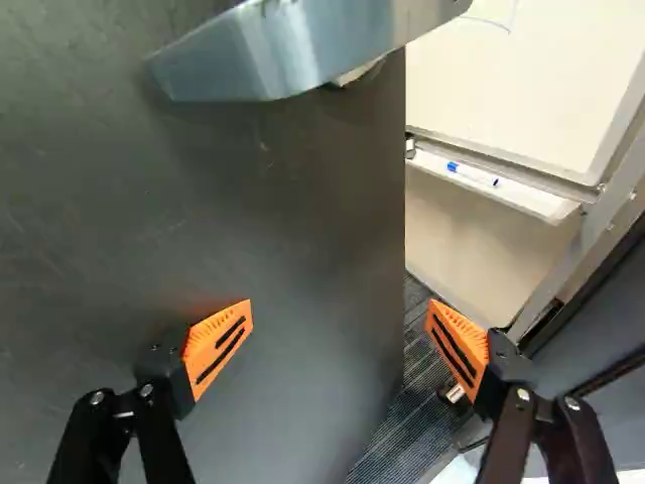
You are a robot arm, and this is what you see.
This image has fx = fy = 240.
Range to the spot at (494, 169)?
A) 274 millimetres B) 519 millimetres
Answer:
B)
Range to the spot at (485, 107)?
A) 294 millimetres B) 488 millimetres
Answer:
B)
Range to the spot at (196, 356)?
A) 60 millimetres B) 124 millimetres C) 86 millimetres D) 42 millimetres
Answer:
B)
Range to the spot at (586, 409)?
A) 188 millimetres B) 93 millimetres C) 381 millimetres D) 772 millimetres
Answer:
B)
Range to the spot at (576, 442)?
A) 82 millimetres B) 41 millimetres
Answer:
A)
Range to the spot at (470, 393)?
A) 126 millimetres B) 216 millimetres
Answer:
A)
